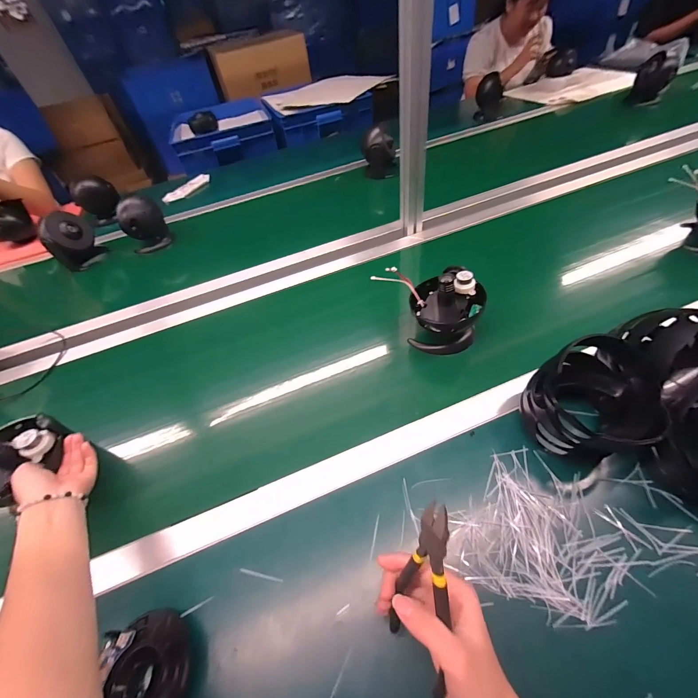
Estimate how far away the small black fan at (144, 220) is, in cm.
87.4
